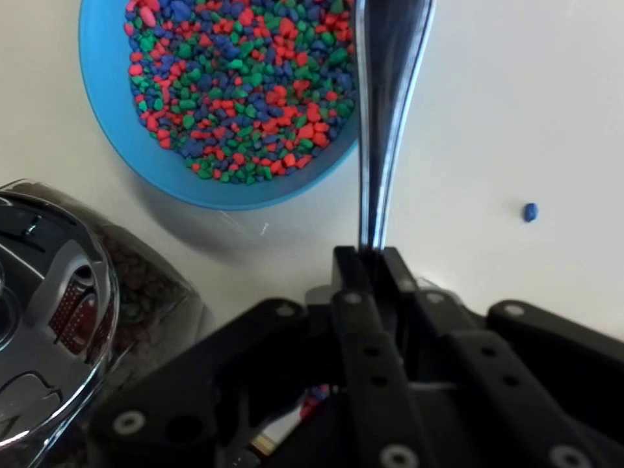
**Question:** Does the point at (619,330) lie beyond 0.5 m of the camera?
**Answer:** No

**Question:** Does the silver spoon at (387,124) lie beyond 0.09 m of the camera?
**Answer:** Yes

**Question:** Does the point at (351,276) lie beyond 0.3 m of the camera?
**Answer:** No

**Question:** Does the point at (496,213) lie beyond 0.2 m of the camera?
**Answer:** Yes

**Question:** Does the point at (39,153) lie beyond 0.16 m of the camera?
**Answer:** Yes

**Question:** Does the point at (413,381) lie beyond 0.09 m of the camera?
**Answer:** Yes

